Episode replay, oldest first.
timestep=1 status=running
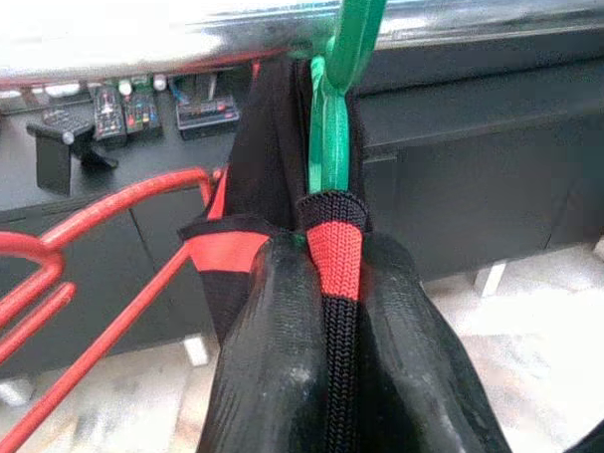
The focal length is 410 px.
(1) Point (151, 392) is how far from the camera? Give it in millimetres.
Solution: 857 millimeters
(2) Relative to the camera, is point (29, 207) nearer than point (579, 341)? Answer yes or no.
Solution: yes
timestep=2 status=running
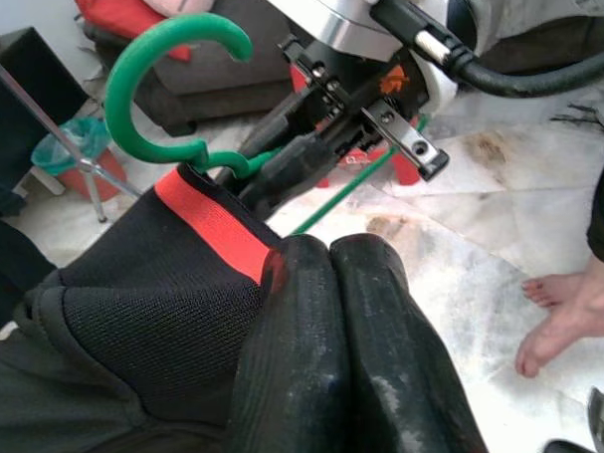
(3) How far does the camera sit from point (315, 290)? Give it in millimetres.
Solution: 66 millimeters
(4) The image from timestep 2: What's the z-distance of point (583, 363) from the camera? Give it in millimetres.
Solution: 789 millimeters
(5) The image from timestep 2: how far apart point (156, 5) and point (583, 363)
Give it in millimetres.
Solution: 1420 millimeters
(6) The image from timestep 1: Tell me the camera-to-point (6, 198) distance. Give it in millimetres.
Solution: 462 millimeters
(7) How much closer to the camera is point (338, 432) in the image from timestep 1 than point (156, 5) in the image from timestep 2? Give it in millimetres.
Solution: 1129 millimeters
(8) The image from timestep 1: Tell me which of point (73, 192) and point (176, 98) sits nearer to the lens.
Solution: point (73, 192)
